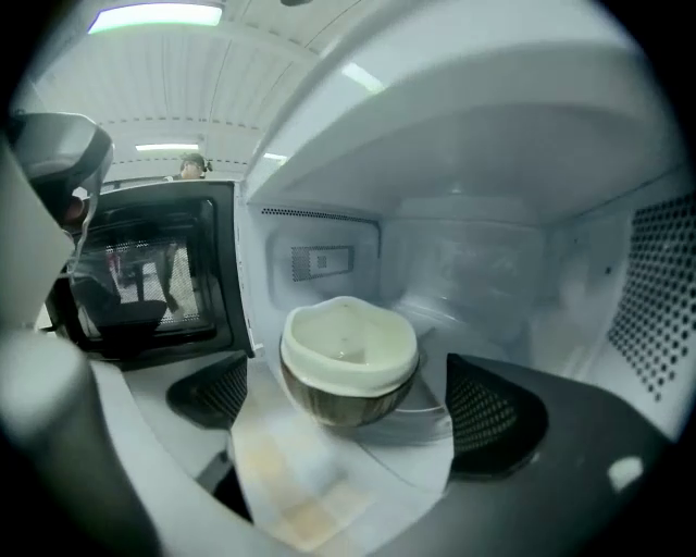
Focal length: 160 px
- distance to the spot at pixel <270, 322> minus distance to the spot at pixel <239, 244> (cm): 3.7
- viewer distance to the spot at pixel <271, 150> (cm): 8.5
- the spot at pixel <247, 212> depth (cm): 16.2
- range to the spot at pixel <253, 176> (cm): 12.3
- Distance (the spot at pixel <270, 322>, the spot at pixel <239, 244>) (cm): 11.0
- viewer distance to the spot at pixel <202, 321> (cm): 16.9
